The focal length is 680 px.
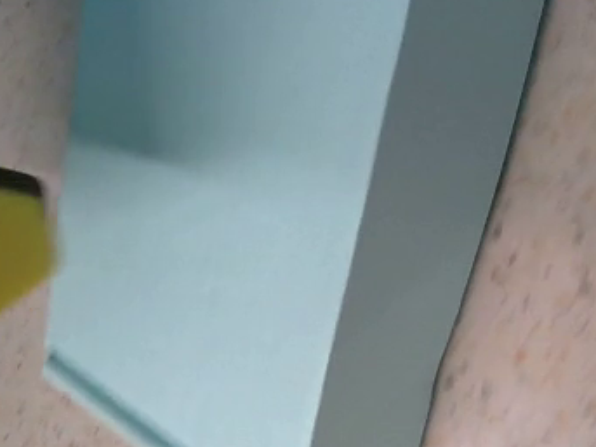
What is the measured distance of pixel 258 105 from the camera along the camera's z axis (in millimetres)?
147

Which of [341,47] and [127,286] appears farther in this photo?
[127,286]

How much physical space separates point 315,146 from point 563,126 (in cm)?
5.5

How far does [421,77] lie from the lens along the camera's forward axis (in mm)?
129

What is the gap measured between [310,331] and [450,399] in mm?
48

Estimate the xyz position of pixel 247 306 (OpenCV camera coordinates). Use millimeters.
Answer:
(-11, 19, 153)

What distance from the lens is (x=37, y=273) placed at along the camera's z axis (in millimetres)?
134

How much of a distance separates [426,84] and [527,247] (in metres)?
0.05

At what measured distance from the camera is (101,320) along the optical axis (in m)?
0.19

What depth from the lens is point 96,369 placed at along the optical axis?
0.19 m

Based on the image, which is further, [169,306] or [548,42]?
[169,306]

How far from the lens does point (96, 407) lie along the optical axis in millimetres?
192

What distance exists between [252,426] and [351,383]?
0.03 metres

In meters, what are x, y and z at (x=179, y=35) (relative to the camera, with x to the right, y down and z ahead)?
(-0.026, -0.043, 0.162)

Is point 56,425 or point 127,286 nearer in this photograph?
point 127,286

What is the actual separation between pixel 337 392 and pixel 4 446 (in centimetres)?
22.9

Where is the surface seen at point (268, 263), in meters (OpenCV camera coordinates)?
(-0.006, 0.009, 0.148)

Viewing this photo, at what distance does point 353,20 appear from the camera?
12.9cm

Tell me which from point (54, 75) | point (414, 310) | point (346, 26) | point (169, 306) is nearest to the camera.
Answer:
point (346, 26)

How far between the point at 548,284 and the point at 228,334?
73 millimetres

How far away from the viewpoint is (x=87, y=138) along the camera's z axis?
18.9 cm

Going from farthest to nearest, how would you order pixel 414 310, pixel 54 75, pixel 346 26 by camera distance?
1. pixel 54 75
2. pixel 414 310
3. pixel 346 26

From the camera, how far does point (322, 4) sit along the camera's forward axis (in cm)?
13.4
